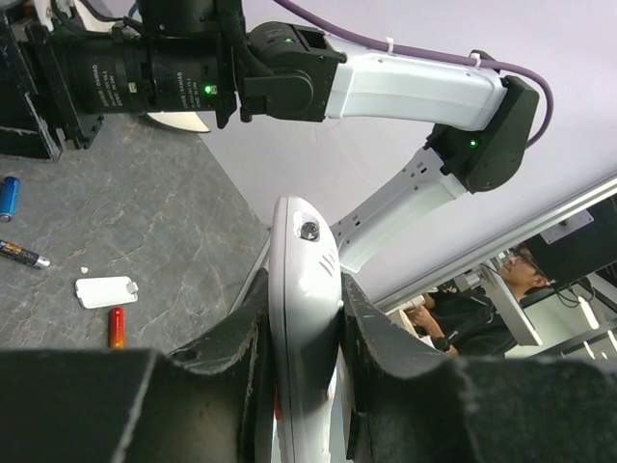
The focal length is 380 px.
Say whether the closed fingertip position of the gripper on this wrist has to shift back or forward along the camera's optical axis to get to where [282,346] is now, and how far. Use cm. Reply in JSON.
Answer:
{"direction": "back", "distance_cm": 5.6}

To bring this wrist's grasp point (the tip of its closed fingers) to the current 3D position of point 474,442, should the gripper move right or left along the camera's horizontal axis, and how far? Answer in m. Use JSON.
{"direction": "right", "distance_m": 0.018}

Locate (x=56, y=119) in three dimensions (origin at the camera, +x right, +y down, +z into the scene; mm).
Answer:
(-191, -84, 277)

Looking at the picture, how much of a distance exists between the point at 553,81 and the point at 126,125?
0.764 metres

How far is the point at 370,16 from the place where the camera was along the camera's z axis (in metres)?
0.701

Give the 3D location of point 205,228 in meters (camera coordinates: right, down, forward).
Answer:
(-0.166, -0.006, 0.576)

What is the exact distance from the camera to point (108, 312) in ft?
1.098

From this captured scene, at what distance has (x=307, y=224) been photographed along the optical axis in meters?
0.103

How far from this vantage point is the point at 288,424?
10.3 cm

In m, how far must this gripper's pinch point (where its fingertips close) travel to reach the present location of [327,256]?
0.052

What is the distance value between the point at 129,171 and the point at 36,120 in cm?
22.1

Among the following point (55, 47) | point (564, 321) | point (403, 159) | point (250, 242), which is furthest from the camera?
point (564, 321)

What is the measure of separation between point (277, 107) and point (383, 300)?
0.675 metres

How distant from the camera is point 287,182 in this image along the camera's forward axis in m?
0.810

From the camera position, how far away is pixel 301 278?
91 mm

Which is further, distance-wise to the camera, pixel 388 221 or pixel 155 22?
pixel 388 221

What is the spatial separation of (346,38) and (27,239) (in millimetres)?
313

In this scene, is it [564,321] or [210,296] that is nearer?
[210,296]

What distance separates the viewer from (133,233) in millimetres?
421

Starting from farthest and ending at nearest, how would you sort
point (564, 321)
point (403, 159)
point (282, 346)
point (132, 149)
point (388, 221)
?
1. point (564, 321)
2. point (403, 159)
3. point (132, 149)
4. point (388, 221)
5. point (282, 346)

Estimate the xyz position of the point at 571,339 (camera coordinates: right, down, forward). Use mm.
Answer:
(2833, 1177, 4128)

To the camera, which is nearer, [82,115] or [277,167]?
[82,115]

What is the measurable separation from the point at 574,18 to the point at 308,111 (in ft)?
2.201

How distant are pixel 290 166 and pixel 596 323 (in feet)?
15.337

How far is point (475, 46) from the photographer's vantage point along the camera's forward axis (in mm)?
707

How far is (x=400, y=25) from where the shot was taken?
2.306 feet

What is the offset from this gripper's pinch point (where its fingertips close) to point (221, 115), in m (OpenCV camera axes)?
(-0.073, -0.114, 0.156)
